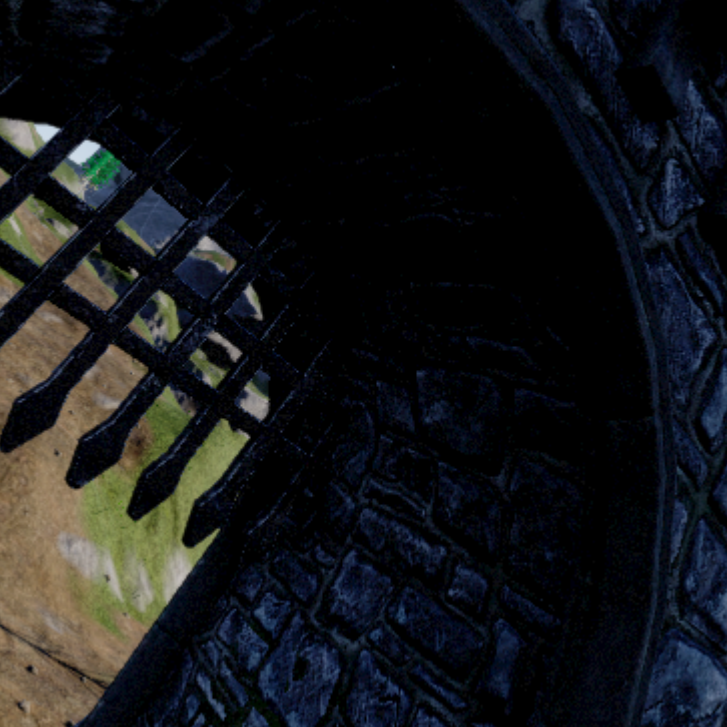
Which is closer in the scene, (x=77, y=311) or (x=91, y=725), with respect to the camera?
(x=77, y=311)

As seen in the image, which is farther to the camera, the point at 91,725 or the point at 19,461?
the point at 19,461

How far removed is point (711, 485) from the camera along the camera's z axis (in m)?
3.75

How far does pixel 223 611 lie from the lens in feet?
20.5

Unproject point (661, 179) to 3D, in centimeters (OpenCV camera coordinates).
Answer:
(156, -97, 309)

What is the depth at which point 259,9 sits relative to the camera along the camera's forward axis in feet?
8.52

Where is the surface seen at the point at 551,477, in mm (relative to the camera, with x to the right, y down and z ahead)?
(1106, 643, 3681)

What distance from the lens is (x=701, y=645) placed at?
3928 millimetres

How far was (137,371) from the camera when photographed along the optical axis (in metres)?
36.6

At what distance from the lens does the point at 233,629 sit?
6.01m

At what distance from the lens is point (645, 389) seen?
9.50 feet

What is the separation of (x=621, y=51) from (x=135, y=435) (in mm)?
27908

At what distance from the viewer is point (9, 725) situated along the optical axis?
1069cm

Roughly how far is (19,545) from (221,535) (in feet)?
43.8

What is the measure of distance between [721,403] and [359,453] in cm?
292

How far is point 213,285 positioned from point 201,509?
7569 cm

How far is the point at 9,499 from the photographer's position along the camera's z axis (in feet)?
59.9

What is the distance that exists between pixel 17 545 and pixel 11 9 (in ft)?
55.5

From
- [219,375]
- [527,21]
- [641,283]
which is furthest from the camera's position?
[219,375]

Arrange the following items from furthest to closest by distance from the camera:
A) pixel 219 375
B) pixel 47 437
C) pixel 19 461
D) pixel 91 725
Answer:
pixel 219 375 → pixel 47 437 → pixel 19 461 → pixel 91 725

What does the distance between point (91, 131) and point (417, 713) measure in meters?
4.32

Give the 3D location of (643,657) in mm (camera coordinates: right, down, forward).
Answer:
(1398, 1431, 3174)

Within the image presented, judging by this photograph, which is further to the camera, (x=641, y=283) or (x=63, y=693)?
(x=63, y=693)
